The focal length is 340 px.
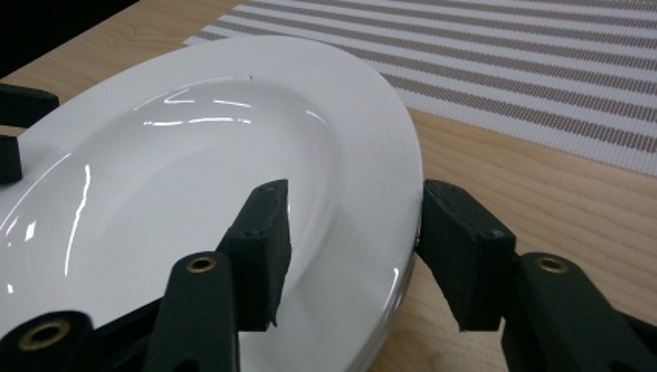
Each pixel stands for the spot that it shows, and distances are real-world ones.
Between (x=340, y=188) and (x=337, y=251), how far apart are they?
0.022 metres

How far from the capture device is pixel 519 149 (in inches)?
6.95

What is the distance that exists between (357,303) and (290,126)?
105mm

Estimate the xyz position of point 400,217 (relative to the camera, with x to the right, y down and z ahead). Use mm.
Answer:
(19, 9, 90)

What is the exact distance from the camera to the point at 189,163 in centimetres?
18.1

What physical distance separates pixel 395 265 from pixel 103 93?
197mm

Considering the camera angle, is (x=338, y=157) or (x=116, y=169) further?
(x=116, y=169)

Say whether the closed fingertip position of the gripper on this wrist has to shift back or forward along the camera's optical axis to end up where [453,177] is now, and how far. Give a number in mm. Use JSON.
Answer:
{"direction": "forward", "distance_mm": 61}

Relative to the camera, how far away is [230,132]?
184mm

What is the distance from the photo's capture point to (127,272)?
0.152 m

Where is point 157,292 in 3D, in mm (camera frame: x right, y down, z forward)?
(-71, 44, 140)

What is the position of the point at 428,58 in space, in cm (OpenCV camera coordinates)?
(7.2, -9.1, 24.0)

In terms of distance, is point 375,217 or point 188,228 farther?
point 188,228

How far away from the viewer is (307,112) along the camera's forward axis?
0.155 metres

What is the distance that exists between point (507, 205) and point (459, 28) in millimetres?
162

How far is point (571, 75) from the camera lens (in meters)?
0.203

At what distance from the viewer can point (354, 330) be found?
0.077 m

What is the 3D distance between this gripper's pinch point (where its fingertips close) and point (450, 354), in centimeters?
6.9

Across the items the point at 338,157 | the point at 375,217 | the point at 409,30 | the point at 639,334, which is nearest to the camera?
the point at 639,334

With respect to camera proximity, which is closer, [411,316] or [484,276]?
[484,276]

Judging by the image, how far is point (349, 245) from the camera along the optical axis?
0.091 meters

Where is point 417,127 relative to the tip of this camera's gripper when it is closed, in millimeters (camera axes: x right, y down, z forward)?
(44, -41, 88)

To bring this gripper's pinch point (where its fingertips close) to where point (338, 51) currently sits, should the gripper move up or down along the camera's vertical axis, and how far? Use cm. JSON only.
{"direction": "up", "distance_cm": 7.2}

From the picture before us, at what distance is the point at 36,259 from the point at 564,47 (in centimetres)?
31.8

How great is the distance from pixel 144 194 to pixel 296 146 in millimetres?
86

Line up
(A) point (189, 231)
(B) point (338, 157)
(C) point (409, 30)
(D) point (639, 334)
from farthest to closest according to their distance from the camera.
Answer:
(C) point (409, 30) > (A) point (189, 231) > (B) point (338, 157) > (D) point (639, 334)

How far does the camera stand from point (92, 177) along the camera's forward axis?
177 millimetres
